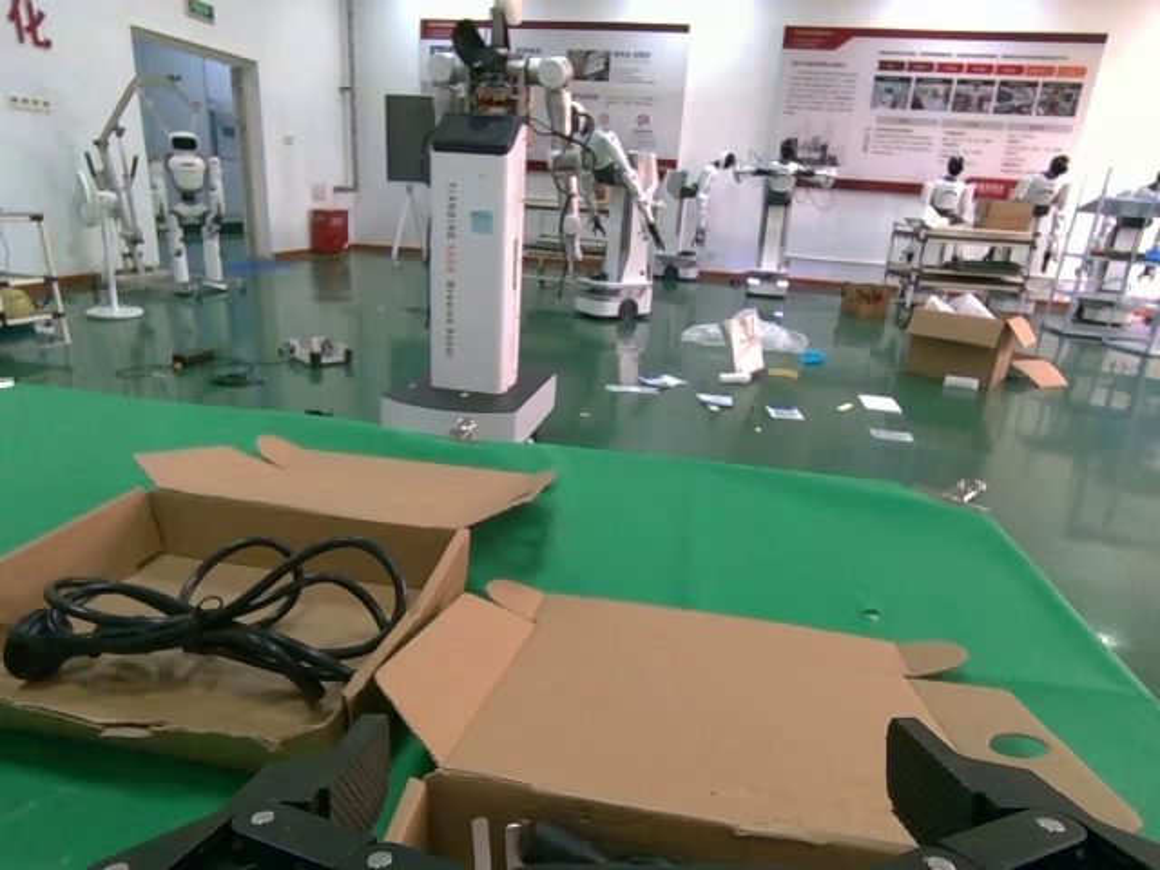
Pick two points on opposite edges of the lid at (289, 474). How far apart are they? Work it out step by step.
Physical span ≈ 31.0 cm
Edge pixels: (138, 456), (518, 503)
Span in the image = √((518 − 138)² + (503 − 456)²) = 383 px
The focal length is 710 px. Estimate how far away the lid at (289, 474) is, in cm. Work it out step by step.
Depth = focal length × physical span / span in the image = 710 × 31.0 / 383 = 57.5 cm
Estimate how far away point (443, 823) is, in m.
0.29
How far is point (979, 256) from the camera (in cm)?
603.3
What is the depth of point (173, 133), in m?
5.52
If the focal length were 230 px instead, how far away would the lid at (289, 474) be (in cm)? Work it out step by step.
Depth = focal length × physical span / span in the image = 230 × 31.0 / 383 = 18.6 cm
